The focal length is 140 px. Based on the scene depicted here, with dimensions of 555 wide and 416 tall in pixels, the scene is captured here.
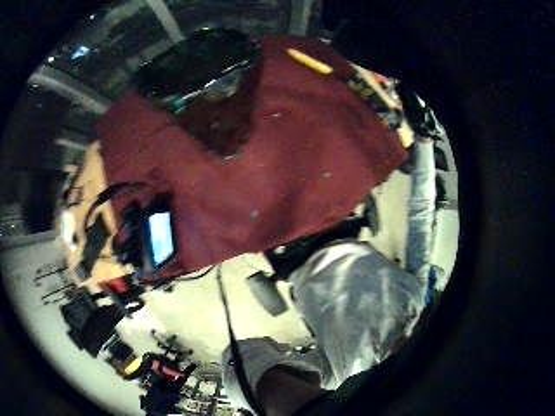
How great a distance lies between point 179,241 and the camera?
0.344 meters
